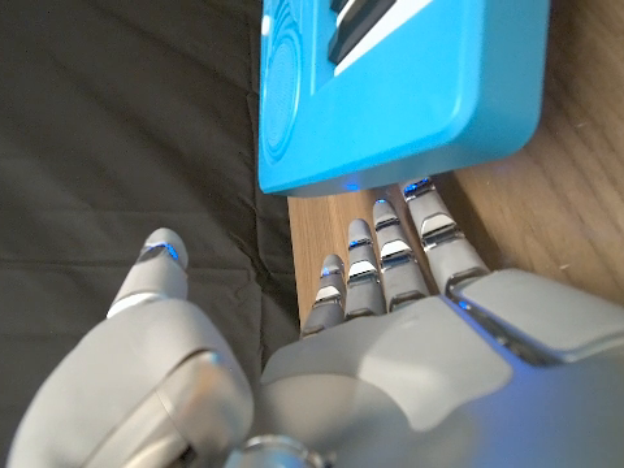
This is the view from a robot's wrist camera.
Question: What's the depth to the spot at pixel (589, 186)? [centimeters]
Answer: 11.5 cm.

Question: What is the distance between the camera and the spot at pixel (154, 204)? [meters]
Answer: 0.511 m.

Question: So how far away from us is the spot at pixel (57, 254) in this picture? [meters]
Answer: 0.438 m.

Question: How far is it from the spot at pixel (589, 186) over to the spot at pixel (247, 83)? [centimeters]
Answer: 69.7 cm.

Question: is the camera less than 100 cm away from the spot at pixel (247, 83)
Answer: Yes.

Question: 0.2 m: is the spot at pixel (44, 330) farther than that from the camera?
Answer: Yes.

